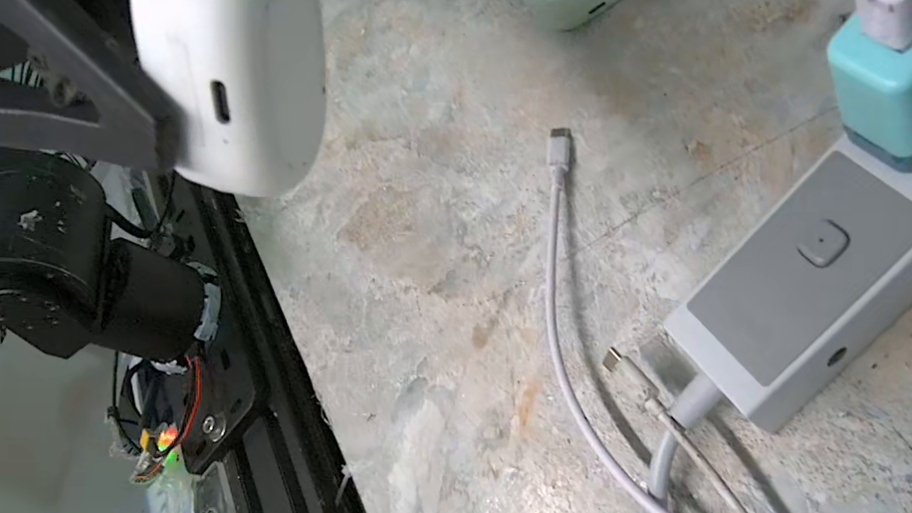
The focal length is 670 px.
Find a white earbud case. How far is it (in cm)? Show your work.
Position in the image: (238, 44)
Opposite edges: (139, 54), (323, 36)
Span in pixels = sqrt((323 - 139)^2 + (54 - 36)^2) = 185 px
True span ≈ 3.8 cm
Distance from the camera = focal length * true span / span in pixels = 670 * 3.8 / 185 = 13.8 cm
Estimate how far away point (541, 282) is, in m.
0.303
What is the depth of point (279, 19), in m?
0.138
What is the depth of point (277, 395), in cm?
38.4
